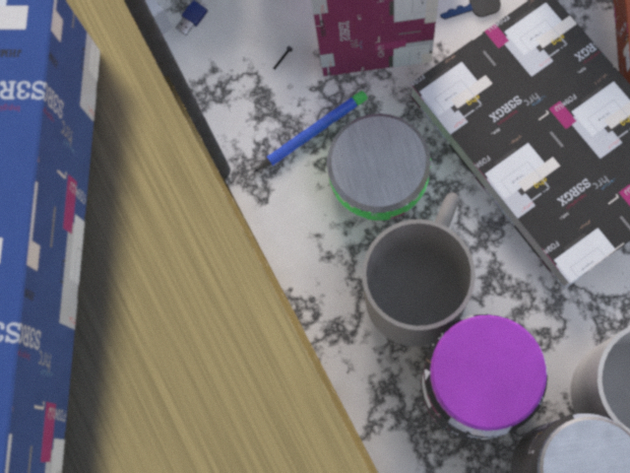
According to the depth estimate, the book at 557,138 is 82.4 cm from the camera.
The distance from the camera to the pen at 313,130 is 86.0 cm.
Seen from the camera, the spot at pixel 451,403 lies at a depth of 69.9 cm.
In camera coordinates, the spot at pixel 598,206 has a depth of 80.9 cm.
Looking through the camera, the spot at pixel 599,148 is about 82.0 cm away.
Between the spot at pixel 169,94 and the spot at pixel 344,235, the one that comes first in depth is the spot at pixel 169,94.
